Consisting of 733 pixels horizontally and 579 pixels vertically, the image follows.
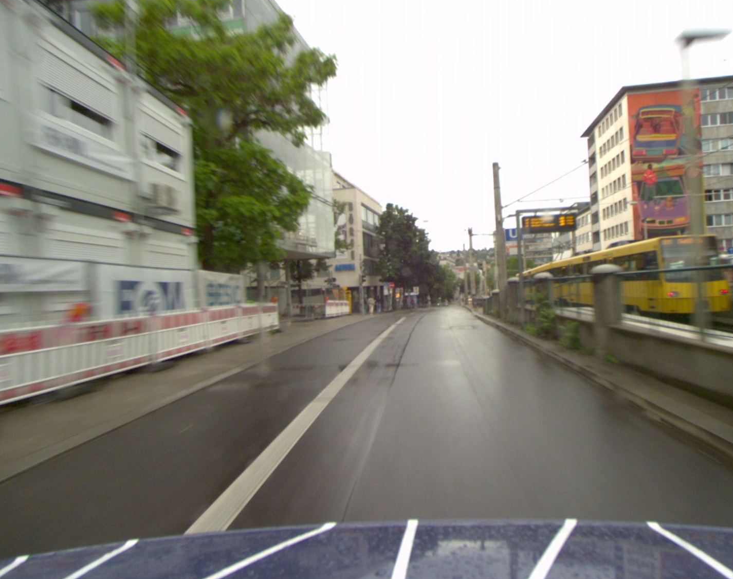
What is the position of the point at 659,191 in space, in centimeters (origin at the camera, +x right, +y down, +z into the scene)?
(3274, -1090, 4866)

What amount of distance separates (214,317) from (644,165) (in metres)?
52.7

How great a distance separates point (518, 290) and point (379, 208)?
45173 mm

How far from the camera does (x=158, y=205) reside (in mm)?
9434

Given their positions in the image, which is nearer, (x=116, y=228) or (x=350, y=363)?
(x=116, y=228)

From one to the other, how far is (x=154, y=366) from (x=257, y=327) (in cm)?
600

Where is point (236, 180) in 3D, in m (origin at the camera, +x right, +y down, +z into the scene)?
(-4.18, -3.62, 16.01)

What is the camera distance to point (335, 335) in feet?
55.8

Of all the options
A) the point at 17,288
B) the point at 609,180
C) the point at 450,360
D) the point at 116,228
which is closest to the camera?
the point at 17,288

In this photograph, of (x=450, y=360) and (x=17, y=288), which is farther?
(x=450, y=360)

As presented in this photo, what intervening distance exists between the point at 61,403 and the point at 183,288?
14.3 ft

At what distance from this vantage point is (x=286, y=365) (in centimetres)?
1027

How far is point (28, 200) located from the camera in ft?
23.0

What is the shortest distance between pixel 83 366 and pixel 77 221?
2.30 meters

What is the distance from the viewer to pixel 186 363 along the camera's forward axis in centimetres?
1089

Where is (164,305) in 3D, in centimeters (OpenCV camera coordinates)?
(-407, 32, 1014)

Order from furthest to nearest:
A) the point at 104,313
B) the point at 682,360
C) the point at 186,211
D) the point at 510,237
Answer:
the point at 510,237, the point at 186,211, the point at 104,313, the point at 682,360

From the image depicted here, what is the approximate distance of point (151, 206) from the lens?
30.9 ft

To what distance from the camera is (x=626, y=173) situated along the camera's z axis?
51.3 meters

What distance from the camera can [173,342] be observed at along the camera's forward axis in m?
10.2

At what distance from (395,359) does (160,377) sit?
15.5 ft

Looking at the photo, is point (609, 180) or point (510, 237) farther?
point (609, 180)

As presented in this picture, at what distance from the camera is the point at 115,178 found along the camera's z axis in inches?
350
